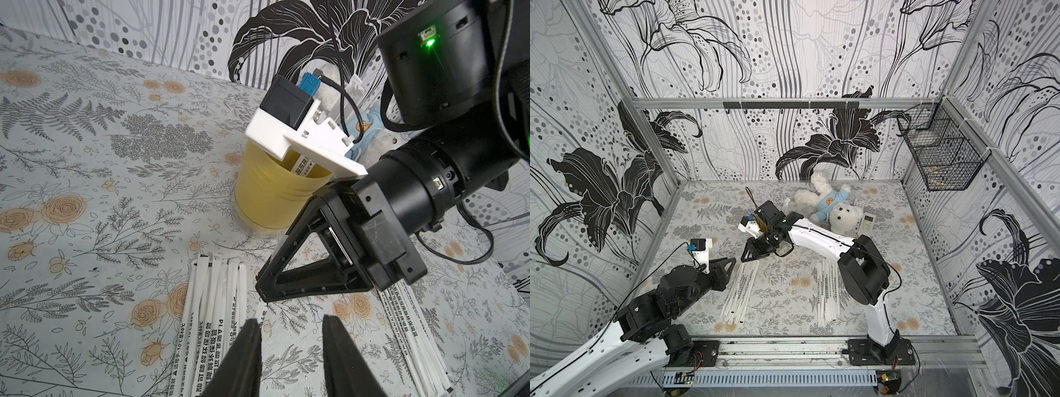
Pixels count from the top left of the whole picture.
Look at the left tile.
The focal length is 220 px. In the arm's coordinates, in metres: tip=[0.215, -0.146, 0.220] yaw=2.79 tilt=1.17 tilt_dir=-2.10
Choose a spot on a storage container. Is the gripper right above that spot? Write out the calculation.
Storage container: at (273, 195)
Where the gripper would land: (216, 365)
Error right in the picture ≈ 0.021 m
Error up in the picture ≈ 0.147 m
Picture right, in the arm's axes = (cos(yaw), sin(yaw)) = (cos(2.79), sin(2.79)) = (-0.939, 0.344)
Picture up, in the arm's axes = (-sin(yaw), cos(yaw)) = (-0.344, -0.939)
Move = error right × picture right + error up × picture up = 0.021 × (-0.939, 0.344) + 0.147 × (-0.344, -0.939) = (-0.070, -0.131) m
Goal = tip + move = (0.215, -0.146) + (-0.070, -0.131) = (0.145, -0.277) m
Length of the move = √((-0.070)² + (-0.131)²) = 0.149 m
Lined up (within 0.02 m)? 0.149 ≥ 0.02, so no
